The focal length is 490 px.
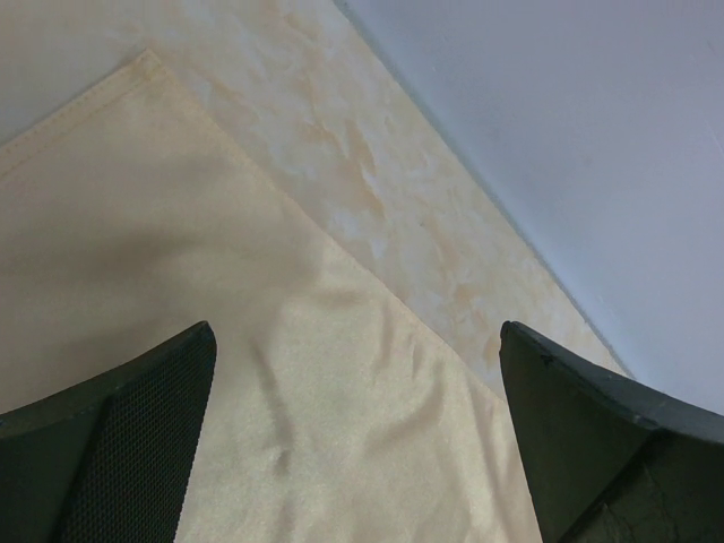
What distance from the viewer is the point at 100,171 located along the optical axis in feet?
0.504

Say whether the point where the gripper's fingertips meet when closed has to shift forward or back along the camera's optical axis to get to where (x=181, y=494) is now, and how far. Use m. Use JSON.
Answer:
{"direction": "back", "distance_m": 0.028}

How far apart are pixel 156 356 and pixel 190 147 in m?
0.093

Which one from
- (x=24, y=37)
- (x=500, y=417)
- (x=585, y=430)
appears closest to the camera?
(x=585, y=430)

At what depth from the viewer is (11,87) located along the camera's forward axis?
0.463 feet

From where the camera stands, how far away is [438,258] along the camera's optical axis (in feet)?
0.860

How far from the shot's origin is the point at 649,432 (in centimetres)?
7.2

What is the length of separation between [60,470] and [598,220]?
34.4cm

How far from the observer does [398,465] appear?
21.4cm

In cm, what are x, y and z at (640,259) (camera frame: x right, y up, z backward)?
(20.0, 0.9, -35.1)

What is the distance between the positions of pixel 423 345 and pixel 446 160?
11.2 centimetres

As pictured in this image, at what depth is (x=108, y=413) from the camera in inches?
3.34

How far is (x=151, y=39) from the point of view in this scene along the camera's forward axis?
0.573ft

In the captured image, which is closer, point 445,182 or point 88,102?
point 88,102

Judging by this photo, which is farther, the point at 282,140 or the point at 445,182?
the point at 445,182

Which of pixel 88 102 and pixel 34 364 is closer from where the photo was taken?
pixel 34 364

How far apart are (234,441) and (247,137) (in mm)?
115

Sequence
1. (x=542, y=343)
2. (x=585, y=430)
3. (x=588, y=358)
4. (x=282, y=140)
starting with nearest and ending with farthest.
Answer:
(x=585, y=430) < (x=542, y=343) < (x=282, y=140) < (x=588, y=358)

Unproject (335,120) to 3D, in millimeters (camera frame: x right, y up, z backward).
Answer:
(-13, 71, -230)

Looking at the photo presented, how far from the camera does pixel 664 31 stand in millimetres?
235

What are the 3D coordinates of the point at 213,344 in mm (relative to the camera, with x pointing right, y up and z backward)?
(-45, -22, -147)

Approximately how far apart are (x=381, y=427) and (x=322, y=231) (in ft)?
0.290

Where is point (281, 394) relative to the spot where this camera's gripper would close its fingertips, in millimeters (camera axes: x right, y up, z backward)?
(-29, -26, -32)

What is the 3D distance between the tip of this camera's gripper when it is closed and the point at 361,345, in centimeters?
6.5

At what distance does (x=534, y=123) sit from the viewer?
0.979ft

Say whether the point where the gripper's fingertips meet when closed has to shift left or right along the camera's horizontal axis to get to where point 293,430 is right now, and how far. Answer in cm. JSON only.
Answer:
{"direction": "left", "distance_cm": 2.4}

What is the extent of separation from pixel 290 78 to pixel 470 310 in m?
0.152
